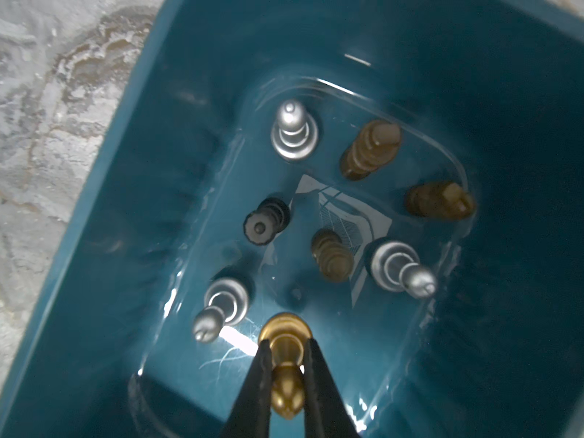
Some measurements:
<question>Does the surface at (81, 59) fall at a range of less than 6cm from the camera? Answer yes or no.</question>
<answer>No.</answer>
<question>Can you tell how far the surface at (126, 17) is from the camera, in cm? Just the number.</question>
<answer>14.0</answer>
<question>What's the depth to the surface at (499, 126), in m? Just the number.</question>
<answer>0.107</answer>
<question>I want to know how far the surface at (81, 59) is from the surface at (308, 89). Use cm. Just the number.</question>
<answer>13.5</answer>
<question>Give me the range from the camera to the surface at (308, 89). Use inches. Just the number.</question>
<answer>5.3</answer>
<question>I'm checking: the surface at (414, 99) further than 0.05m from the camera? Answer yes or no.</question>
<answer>Yes.</answer>
